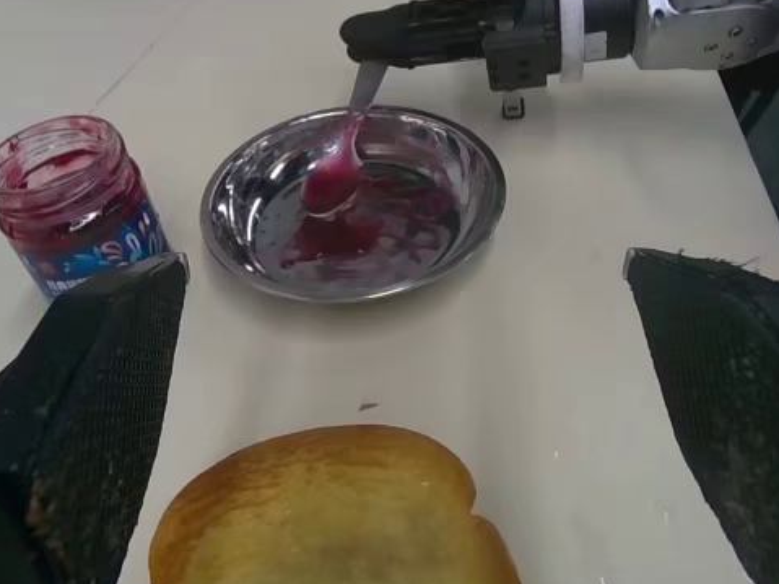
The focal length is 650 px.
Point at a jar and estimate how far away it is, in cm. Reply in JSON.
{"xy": [65, 189], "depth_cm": 23.1}
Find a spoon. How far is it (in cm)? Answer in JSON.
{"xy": [329, 187], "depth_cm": 32.1}
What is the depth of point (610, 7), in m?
0.29
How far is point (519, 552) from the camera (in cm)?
19.4
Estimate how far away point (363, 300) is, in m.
0.26
